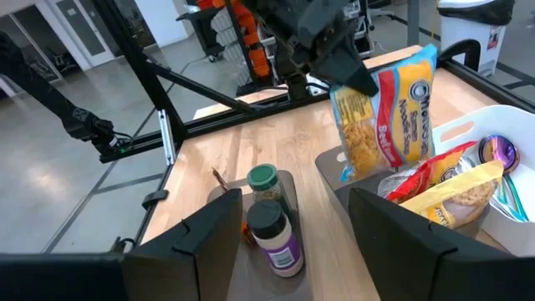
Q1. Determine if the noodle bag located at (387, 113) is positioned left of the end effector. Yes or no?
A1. No.

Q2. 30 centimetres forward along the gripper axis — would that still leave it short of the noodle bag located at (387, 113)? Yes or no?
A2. No.

